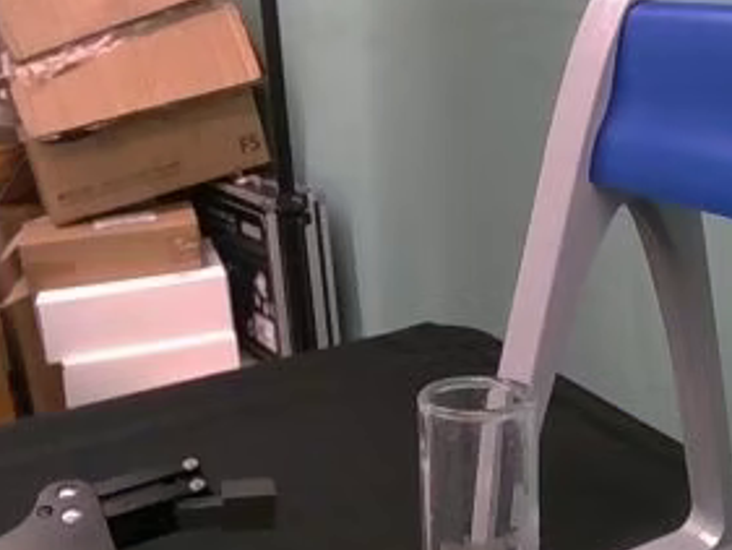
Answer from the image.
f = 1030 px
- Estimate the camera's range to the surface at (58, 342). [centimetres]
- 170.8 cm
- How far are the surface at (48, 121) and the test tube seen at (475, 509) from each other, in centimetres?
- 165.5 cm
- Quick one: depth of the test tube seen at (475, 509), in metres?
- 0.148 m
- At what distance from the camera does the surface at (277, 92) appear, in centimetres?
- 120.9 cm
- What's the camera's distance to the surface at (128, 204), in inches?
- 72.2 in
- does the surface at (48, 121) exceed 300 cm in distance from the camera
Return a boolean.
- false
